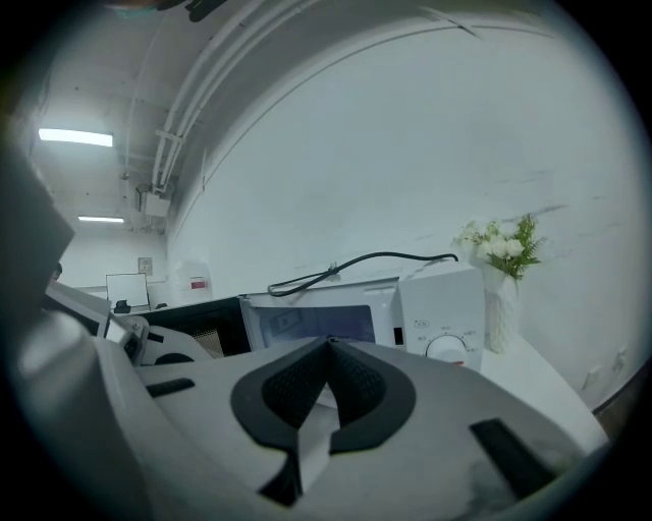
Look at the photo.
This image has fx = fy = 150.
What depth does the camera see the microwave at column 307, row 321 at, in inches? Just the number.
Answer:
22.5
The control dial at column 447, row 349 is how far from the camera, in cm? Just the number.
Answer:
11.5
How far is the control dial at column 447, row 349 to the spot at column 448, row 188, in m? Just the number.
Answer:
0.477
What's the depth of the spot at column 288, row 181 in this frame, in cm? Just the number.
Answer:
71.7
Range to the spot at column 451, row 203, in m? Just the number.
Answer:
0.374
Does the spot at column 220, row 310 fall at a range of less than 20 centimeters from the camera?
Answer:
No
